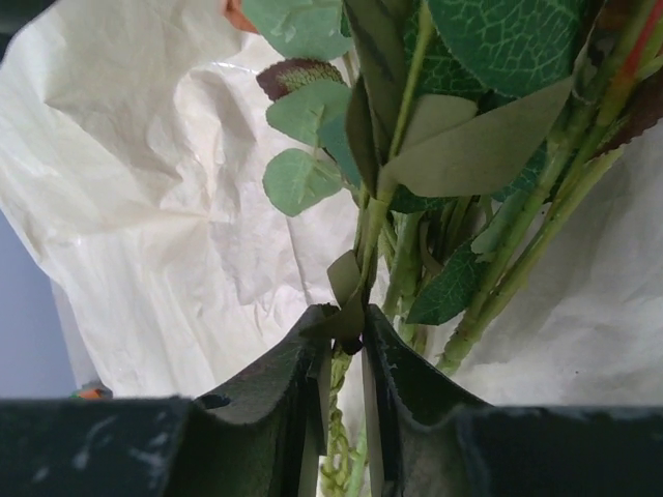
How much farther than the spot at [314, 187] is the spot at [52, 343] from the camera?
Looks like 50.6 cm.

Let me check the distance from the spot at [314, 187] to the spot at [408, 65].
roughly 9.2 cm

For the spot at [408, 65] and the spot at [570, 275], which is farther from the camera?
The spot at [570, 275] is deeper.

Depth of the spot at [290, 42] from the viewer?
It's about 14.2 cm away.

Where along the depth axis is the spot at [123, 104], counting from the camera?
The spot at [123, 104] sits about 21.1 cm away.

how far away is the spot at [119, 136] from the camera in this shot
Estimated at 21.8 cm.

